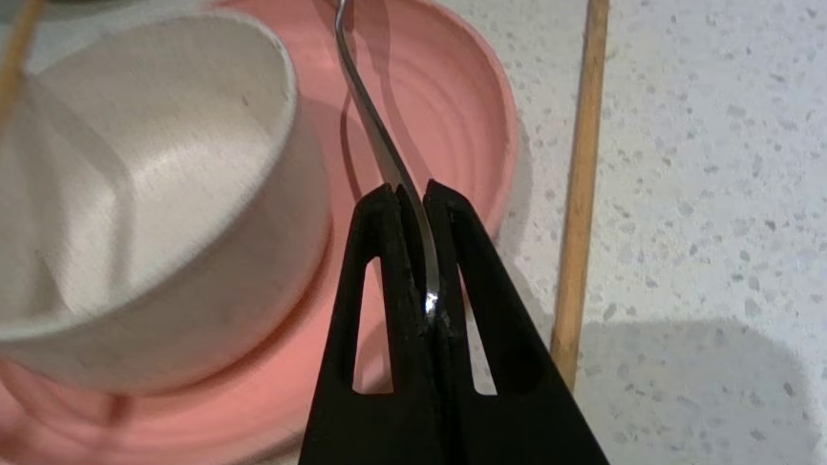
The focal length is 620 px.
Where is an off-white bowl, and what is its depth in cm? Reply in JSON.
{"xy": [144, 246], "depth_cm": 21.2}
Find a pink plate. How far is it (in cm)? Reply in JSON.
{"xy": [54, 435], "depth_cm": 16.5}
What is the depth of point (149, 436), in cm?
16.4
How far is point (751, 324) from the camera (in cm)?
15.0
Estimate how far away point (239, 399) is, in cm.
17.0
